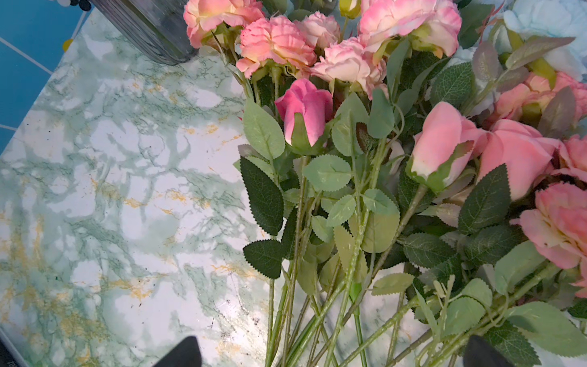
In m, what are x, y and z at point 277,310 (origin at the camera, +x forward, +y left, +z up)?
(0.290, 0.015, -0.128)

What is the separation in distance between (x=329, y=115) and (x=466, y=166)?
124mm

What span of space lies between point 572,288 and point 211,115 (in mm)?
394

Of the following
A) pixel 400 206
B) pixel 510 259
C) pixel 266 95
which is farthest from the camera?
pixel 266 95

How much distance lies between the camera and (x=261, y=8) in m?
0.29

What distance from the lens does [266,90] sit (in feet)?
0.95

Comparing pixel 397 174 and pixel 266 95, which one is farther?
pixel 266 95

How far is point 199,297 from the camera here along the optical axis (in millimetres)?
328

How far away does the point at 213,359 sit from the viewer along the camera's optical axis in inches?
12.19

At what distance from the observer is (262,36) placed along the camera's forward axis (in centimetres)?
25.6

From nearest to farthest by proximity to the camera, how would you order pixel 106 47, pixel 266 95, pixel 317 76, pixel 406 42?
pixel 406 42
pixel 317 76
pixel 266 95
pixel 106 47

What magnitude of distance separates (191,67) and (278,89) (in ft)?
0.59

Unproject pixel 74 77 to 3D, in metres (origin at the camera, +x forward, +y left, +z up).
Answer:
(0.454, 0.324, 0.146)

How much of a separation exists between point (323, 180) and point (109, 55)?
0.40 m

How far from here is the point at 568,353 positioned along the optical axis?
0.18 metres

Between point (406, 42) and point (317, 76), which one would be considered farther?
point (317, 76)

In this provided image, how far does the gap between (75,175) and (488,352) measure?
503 mm

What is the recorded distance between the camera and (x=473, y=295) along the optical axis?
18.4 centimetres

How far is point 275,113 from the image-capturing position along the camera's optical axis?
275 mm

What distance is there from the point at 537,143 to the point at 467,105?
64 mm

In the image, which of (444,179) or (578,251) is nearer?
(578,251)

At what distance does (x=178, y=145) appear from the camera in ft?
1.24

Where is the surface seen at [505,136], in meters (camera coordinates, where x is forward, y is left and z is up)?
(0.188, -0.159, 0.033)
